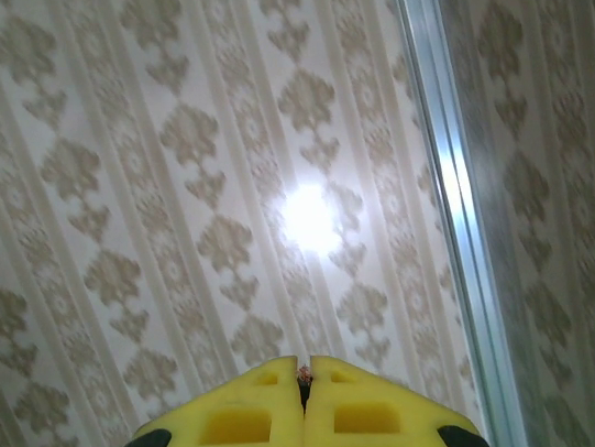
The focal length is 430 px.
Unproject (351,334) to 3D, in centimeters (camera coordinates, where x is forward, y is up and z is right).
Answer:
(56.3, -14.4, 7.0)

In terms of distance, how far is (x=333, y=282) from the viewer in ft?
1.792

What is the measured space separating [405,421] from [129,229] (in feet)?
1.610

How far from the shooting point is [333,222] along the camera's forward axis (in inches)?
20.89

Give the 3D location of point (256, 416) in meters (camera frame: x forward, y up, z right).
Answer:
(0.072, -0.032, -0.007)

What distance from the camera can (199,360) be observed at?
54.8 centimetres

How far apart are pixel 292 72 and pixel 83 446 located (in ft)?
1.770

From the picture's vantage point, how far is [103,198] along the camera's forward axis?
0.497 m

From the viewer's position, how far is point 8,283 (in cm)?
50.4

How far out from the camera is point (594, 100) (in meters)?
0.296

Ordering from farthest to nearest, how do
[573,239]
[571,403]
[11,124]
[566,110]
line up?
[11,124], [571,403], [573,239], [566,110]

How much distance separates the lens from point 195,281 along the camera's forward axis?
1.730ft

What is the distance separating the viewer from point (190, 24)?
1.542 feet

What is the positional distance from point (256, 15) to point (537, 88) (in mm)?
300

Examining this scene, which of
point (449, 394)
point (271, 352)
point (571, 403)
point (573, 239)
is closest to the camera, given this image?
point (573, 239)

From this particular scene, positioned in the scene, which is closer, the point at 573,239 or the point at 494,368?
the point at 573,239

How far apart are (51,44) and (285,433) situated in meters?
0.528

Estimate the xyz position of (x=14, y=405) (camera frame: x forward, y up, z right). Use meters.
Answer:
(0.534, -0.227, -0.353)

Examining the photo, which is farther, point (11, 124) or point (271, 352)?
point (271, 352)

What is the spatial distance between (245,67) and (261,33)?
0.041m

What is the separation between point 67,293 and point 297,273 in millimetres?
278

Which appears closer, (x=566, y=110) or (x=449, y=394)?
(x=566, y=110)

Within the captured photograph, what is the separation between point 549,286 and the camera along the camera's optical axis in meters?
0.417
